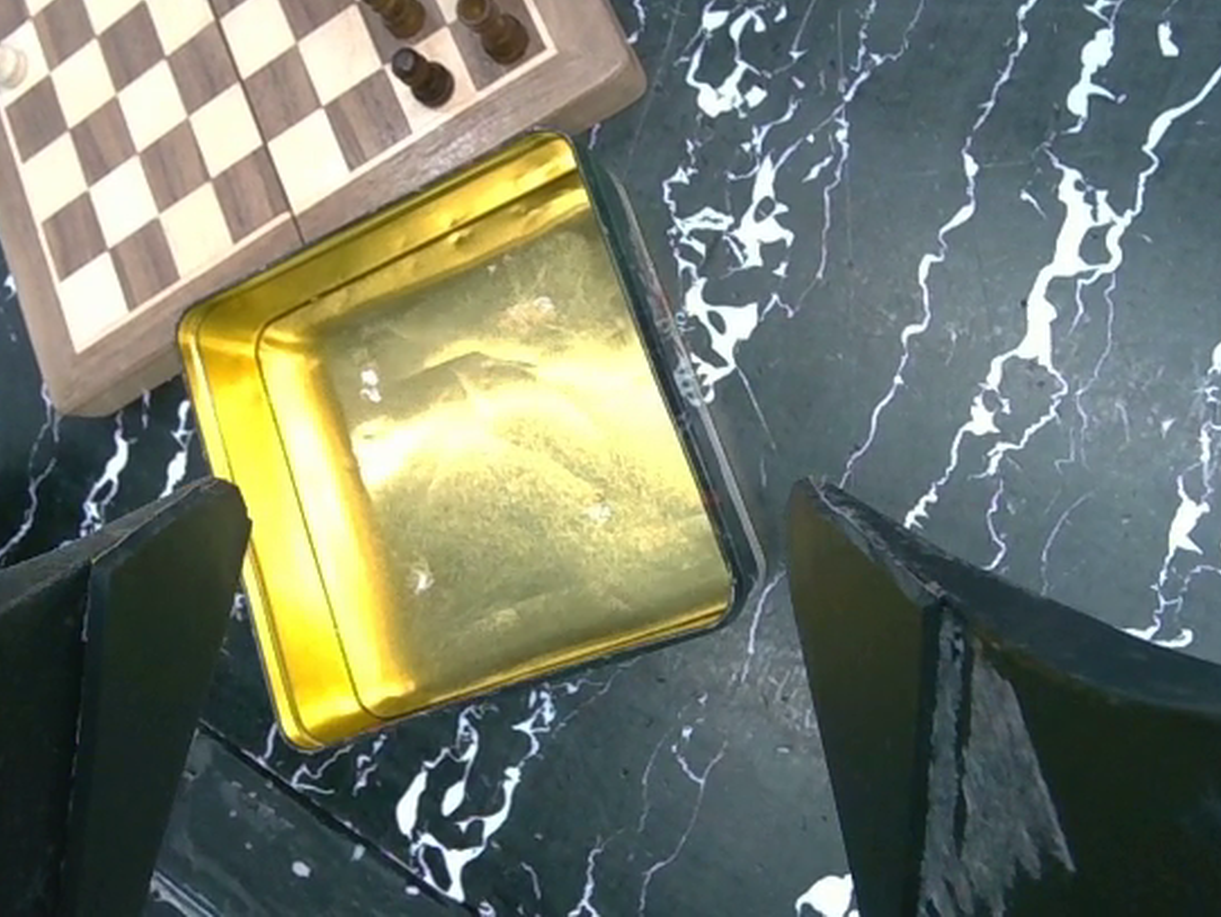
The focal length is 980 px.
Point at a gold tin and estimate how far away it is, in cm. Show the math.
Position in the image: (460, 433)
Edges: (387, 210), (531, 677)
Size in the image = √((531 − 387)² + (677 − 210)²) = 489 px
Actual size ≈ 17.9 cm
Depth = focal length × actual size / size in the image = 980 × 17.9 / 489 = 35.9 cm
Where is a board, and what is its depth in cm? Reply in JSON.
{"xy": [208, 129], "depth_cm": 40.1}
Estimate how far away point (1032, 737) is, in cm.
7.4
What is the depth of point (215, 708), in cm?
41.0
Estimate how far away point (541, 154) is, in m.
0.33
